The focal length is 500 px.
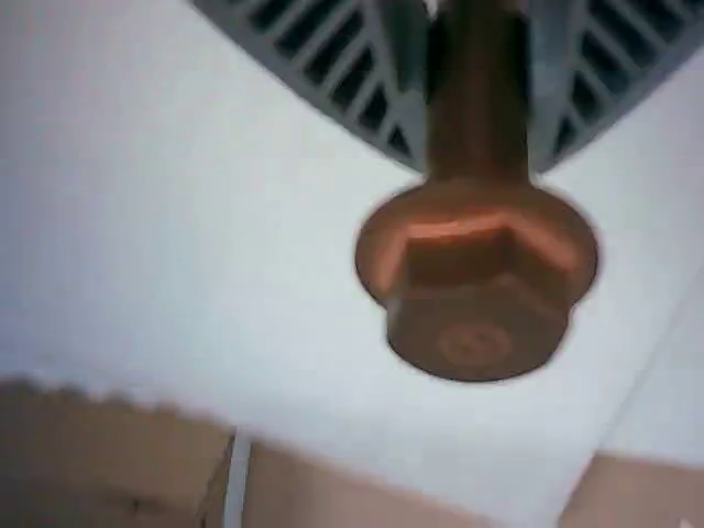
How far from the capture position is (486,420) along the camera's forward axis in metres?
0.26

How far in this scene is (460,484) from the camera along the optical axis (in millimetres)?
250

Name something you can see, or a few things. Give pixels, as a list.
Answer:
- copper bolt (476, 276)

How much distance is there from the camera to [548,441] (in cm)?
25.5

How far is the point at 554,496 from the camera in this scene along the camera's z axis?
0.810ft

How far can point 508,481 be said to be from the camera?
0.820ft

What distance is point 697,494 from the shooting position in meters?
0.24

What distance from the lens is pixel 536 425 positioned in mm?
257
